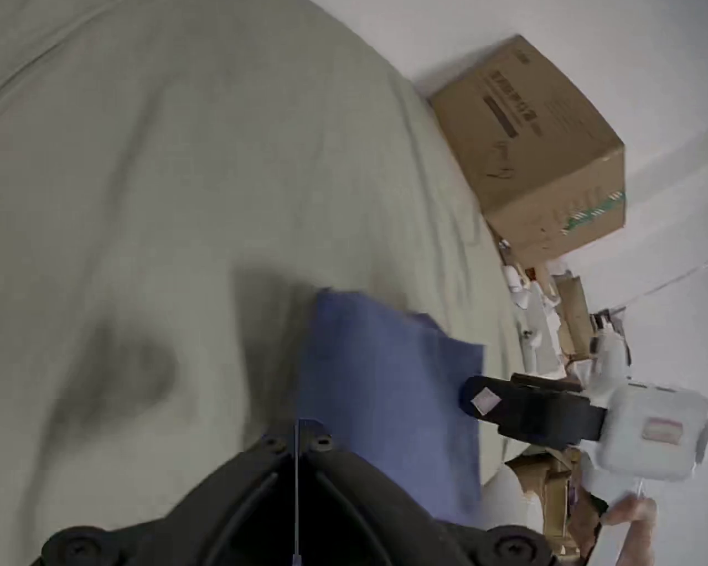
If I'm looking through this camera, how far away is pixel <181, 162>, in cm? 17.3 centimeters.
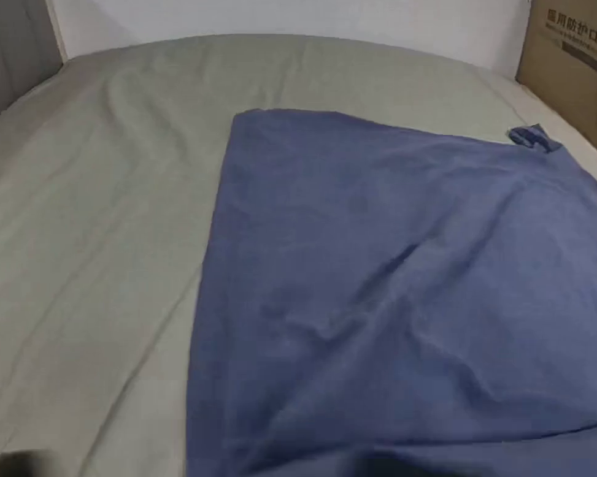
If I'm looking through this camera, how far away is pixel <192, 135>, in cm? 39.9 centimeters.
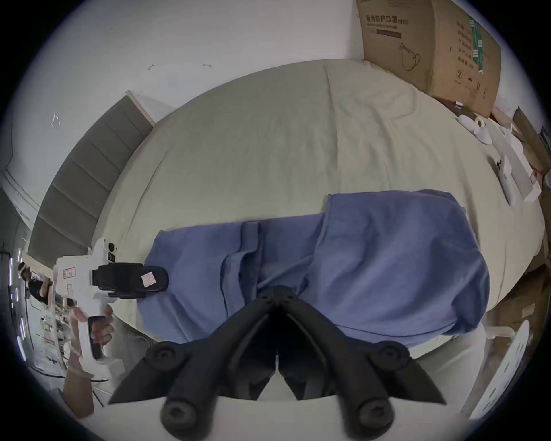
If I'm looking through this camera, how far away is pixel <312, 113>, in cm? 30.3 centimeters.
